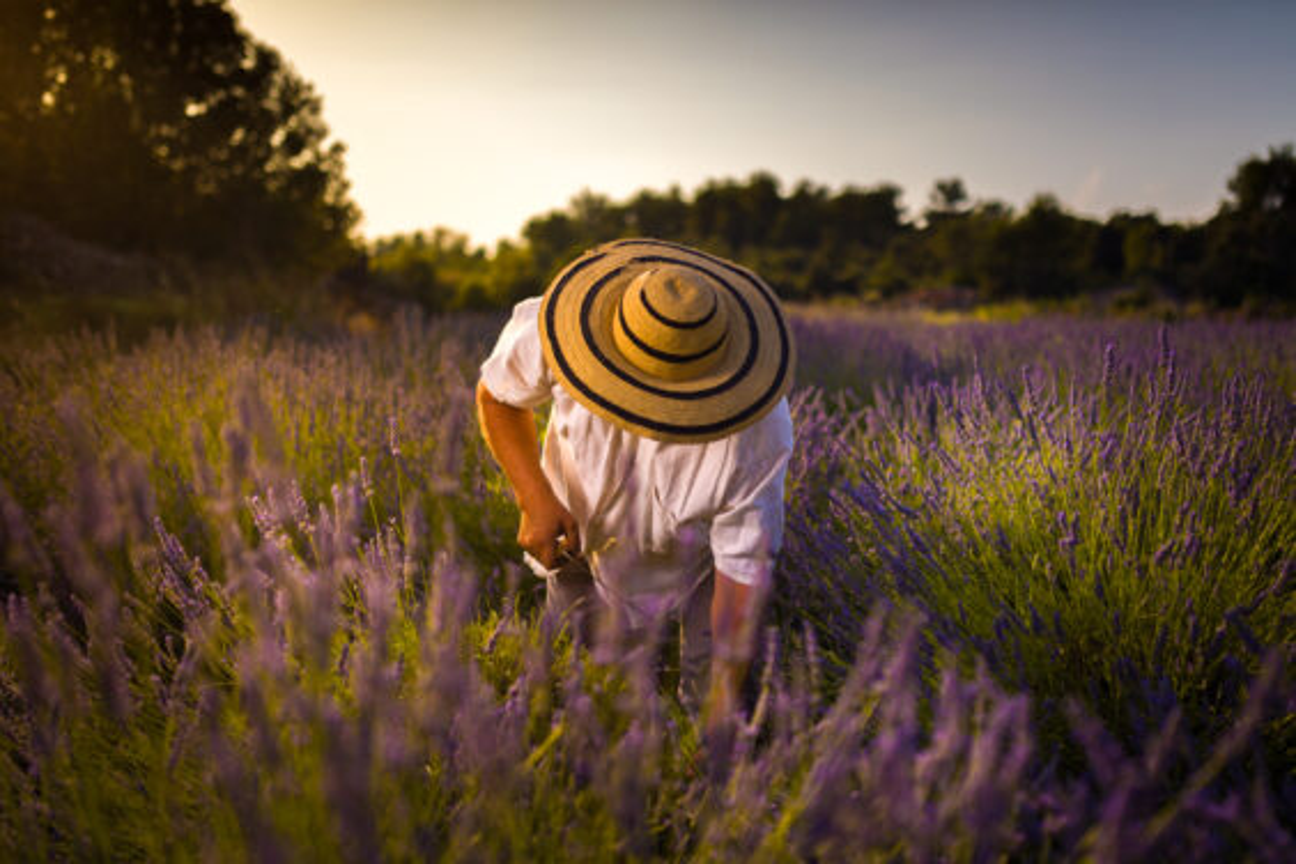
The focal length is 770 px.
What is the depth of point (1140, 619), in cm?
131.2
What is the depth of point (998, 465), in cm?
171.5
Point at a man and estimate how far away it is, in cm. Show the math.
Position in the image: (649, 446)
Opposite edges: (616, 244), (708, 722)
Size in the image = sqrt((708 - 616)**2 + (722 - 244)**2) = 487 px
Actual size ~ 86.5 cm
Distance = focal length * actual size / size in the image = 770 * 86.5 / 487 = 136.8 cm
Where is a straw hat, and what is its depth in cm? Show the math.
Position in the image: (667, 341)
Opposite edges: (543, 304), (791, 378)
Size in the image = sqrt((791 - 543)**2 + (378 - 304)**2) = 259 px
Actual size ~ 43.2 cm
Distance = focal length * actual size / size in the image = 770 * 43.2 / 259 = 128.4 cm
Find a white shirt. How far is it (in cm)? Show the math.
Position in the image: (649, 486)
Opposite edges: (483, 366), (770, 573)
Size in the image = sqrt((770 - 483)**2 + (573 - 366)**2) = 354 px
Actual size ~ 67.8 cm
Distance = focal length * actual size / size in the image = 770 * 67.8 / 354 = 147.5 cm
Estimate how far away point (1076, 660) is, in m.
1.316
